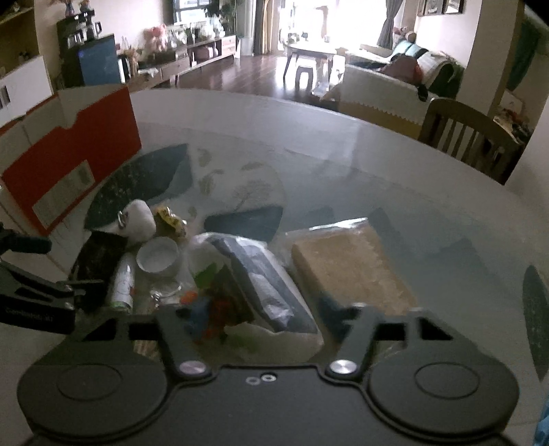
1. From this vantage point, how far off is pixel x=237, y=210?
26.1 cm
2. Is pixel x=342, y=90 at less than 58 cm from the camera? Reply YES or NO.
NO
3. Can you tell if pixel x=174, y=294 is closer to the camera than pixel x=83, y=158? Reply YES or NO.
YES
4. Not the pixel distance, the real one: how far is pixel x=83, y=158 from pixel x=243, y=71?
325.6 cm
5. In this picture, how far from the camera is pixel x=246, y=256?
16.1 cm
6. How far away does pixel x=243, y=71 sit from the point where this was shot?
279.6 cm
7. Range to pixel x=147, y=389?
4.6 cm
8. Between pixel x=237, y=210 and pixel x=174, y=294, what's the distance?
10.8 cm
